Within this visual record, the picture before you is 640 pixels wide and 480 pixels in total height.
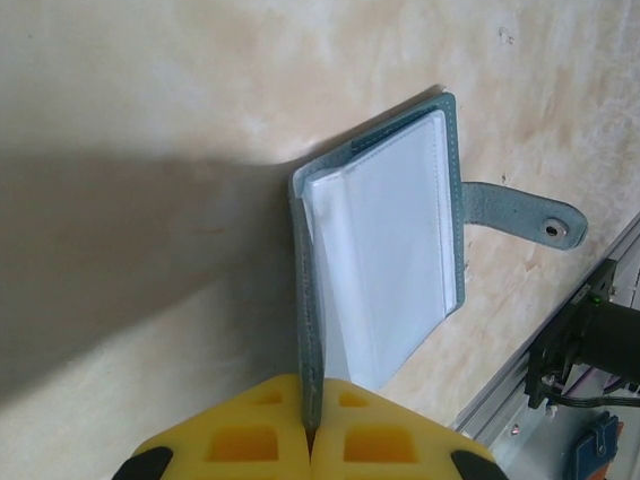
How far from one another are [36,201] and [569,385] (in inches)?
18.26

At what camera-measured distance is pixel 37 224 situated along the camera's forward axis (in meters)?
0.086

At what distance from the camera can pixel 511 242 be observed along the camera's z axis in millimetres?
268

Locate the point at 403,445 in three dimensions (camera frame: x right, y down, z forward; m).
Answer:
(0.013, 0.033, 0.071)

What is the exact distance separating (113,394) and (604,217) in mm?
450

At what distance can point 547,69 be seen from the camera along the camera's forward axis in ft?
0.800

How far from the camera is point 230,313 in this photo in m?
0.127

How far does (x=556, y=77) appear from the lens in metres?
0.256

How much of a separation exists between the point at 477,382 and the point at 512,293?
0.204 feet

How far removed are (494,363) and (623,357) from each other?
158 mm

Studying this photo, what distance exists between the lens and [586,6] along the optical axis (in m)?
0.262

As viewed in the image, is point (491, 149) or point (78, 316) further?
point (491, 149)

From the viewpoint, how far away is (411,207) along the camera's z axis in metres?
0.160

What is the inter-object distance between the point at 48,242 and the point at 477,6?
0.581ft

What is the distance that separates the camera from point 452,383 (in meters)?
0.258

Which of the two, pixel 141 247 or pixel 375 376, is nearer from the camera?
pixel 141 247

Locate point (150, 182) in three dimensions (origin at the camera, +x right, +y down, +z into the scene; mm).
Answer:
(-39, -13, 100)

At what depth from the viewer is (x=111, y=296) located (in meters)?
0.100

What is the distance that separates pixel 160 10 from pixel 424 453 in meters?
0.097

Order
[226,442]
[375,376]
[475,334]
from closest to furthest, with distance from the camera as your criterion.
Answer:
[226,442], [375,376], [475,334]

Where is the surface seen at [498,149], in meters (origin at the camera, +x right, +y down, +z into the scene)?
(0.089, -0.045, 0.224)

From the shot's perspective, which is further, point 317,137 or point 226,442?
point 317,137

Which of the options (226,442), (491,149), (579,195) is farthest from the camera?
(579,195)
